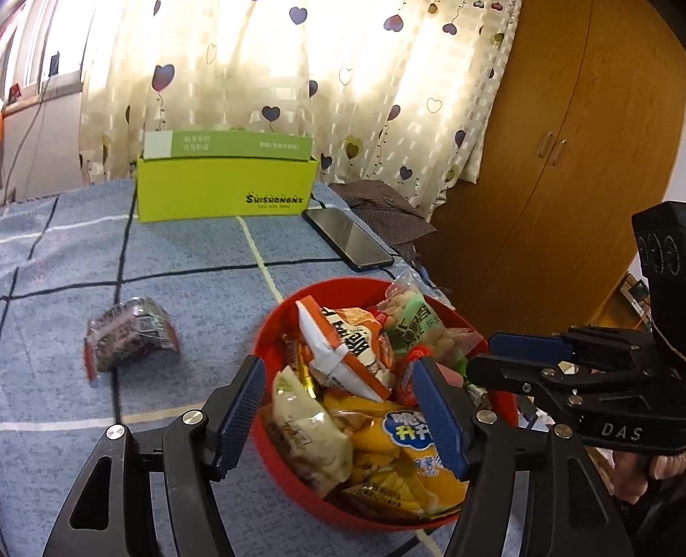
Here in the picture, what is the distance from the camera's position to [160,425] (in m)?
0.15

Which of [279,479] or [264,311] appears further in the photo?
[264,311]

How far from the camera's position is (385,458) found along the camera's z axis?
144 mm

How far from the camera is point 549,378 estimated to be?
9.7cm

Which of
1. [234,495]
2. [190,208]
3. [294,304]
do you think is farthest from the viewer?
[190,208]

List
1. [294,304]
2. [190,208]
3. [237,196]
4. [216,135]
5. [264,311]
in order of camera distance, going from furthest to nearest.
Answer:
[237,196], [190,208], [216,135], [264,311], [294,304]

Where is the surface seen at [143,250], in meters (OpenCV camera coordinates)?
(-0.240, -0.036, 0.278)

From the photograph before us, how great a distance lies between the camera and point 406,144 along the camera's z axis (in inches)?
33.13

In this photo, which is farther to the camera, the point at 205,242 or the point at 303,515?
the point at 205,242

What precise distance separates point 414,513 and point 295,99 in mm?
760

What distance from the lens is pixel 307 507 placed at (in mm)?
127

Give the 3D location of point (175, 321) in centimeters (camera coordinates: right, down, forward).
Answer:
(-15.3, 3.8, 22.2)

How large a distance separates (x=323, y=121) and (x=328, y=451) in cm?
77.8

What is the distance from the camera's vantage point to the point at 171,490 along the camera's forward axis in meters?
0.04

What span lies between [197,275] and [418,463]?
27.0 cm

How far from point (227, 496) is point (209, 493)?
129 millimetres

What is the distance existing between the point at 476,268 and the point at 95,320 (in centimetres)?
105.9

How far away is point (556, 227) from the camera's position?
2.249 feet

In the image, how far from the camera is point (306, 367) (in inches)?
7.20

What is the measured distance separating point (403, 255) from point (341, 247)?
0.33 m

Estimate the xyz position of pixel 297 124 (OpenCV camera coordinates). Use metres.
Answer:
(-0.114, -0.400, 0.646)

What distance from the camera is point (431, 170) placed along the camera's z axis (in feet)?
2.90
